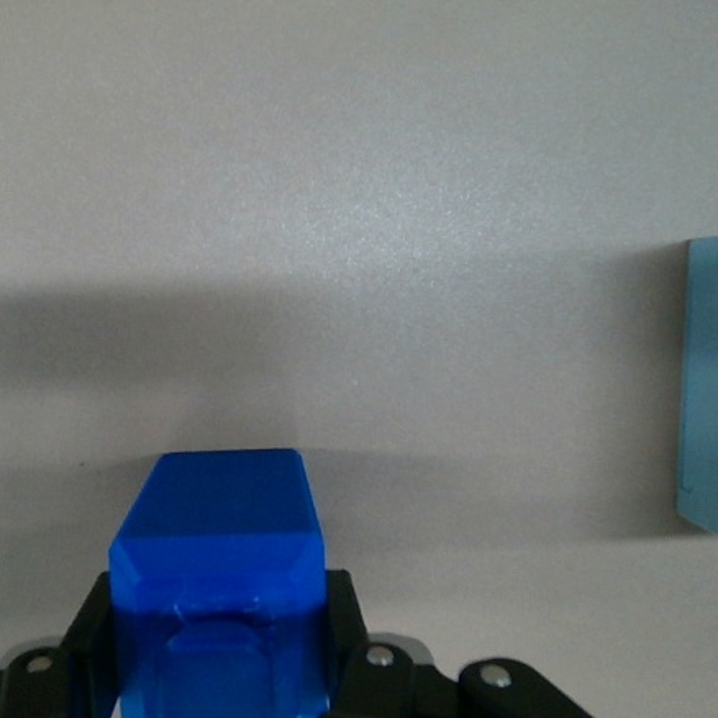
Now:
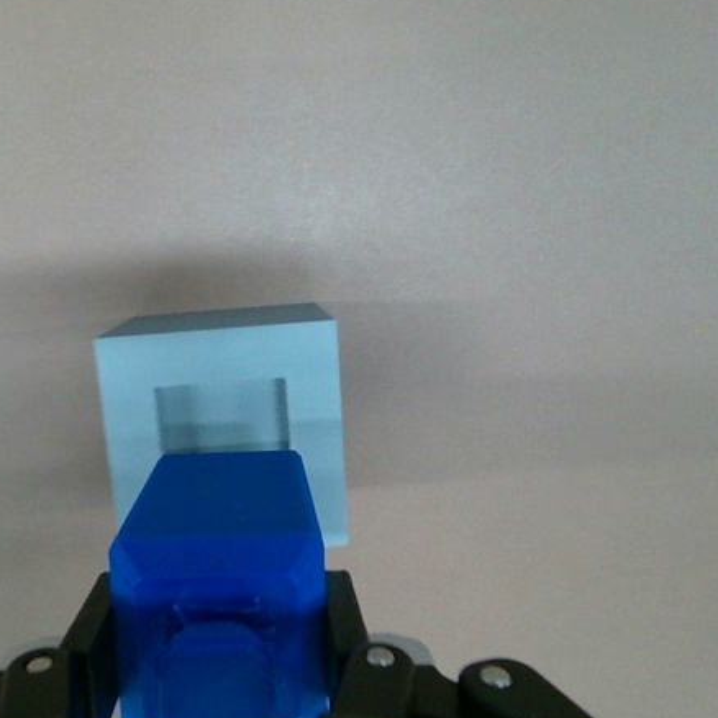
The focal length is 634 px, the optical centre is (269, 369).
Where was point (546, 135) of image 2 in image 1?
out of view
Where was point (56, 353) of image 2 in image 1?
[561, 301]
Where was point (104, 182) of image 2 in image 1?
[671, 34]
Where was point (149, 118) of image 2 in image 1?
out of view
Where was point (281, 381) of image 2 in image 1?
out of view
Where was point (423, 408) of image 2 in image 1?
out of view
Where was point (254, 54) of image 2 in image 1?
out of view
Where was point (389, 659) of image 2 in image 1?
on the gripper
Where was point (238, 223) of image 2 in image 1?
out of view
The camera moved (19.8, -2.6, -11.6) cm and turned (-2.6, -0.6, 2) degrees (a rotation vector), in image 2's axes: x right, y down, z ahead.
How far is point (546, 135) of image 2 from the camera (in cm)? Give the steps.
In image 1: out of view, so can't triangulate
Depth ≈ 30.1 cm
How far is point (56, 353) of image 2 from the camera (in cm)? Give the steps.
In image 1: (561, 301)
Lens distortion: small
Corrected for the turn = (561, 301) rotated by (2.6, 0.6, -2) degrees = (568, 261)
Disparity in x = 568 - 56 = 512 px
Pixels from centre = 568 - 269 = 299 px
Depth = (focal length · move right - pixels from centre · move ahead) / disparity = (634 · 19.8 - 299 · (-11.6)) / 512 = (12553.2 - (-3468.4)) / 512 = 16021.6 / 512 = 31.3 cm
